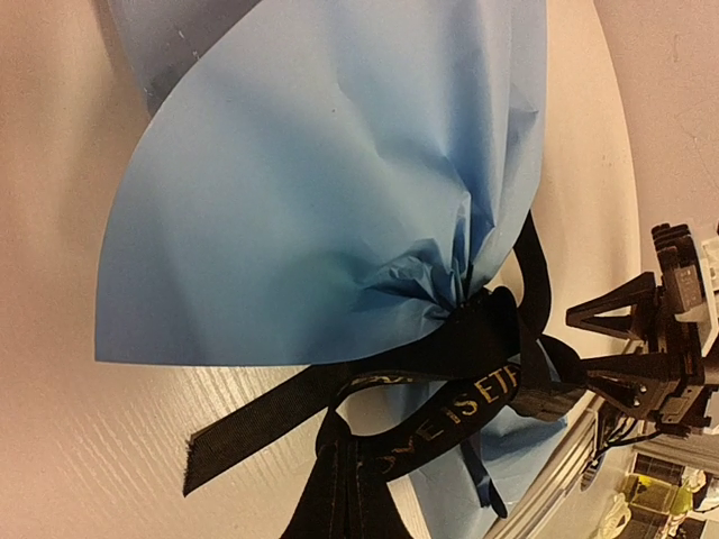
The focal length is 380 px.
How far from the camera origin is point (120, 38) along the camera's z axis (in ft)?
0.40

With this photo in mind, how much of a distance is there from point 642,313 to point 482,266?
205 mm

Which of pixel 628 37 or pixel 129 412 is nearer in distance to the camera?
pixel 129 412

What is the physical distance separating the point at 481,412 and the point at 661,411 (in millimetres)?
206

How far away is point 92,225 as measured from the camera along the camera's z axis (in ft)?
0.41

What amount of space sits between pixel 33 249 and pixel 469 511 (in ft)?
0.70

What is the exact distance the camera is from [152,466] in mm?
137

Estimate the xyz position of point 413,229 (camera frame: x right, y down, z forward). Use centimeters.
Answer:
(2.0, -1.0, 12.0)

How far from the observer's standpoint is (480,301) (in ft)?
0.48

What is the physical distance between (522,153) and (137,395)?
0.19 meters

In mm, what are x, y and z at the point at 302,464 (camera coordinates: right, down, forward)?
(-25, 105, 180)

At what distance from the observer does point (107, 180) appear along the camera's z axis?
0.413ft

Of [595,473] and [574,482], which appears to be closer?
[574,482]

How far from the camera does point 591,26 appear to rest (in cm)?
40.2

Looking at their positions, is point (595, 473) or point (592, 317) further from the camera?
point (595, 473)

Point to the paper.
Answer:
[315, 191]

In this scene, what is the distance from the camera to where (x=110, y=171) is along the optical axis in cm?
12.6

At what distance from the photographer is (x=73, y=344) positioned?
120 millimetres
